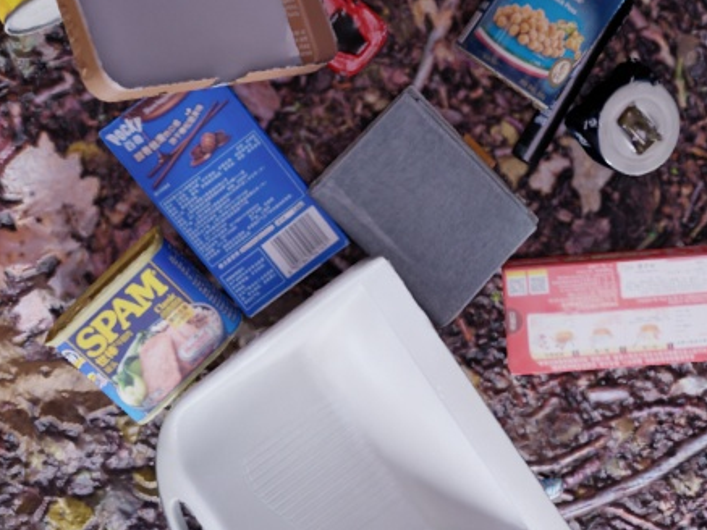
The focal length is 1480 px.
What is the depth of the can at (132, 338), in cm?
96.5
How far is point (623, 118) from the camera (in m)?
0.969
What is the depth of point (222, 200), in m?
0.956
